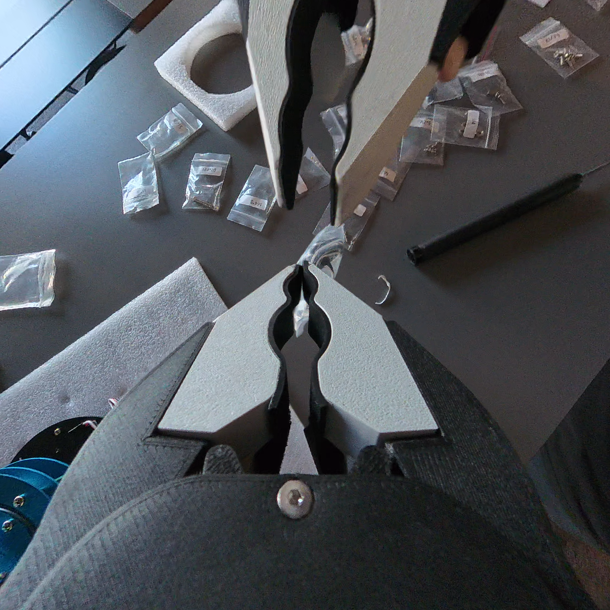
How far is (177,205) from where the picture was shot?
0.297 metres

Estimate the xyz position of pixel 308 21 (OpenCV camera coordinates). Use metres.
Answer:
(0.001, -0.105, 0.105)

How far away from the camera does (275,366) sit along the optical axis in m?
0.081

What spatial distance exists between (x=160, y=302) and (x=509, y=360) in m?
0.312

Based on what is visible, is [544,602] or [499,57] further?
[499,57]

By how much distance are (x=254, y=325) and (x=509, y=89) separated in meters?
0.355

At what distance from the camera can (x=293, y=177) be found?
5.26 inches

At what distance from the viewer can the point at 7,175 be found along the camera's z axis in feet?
1.056

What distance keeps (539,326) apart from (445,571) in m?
0.270

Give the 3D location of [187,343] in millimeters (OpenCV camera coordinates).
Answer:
(-36, 11, 89)

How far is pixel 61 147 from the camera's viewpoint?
12.62 inches

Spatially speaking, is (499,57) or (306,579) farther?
(499,57)

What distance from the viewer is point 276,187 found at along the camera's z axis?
13.4 cm

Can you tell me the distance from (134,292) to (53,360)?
9.7cm

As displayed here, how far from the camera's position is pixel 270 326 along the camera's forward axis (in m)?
0.094

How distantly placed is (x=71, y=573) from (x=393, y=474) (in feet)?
0.179

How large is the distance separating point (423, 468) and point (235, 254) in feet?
0.837

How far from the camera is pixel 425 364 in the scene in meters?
0.081

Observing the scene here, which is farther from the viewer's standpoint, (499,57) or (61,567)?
(499,57)

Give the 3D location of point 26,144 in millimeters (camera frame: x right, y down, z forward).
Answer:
(-316, -183, 326)

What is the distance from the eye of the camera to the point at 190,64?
0.317m
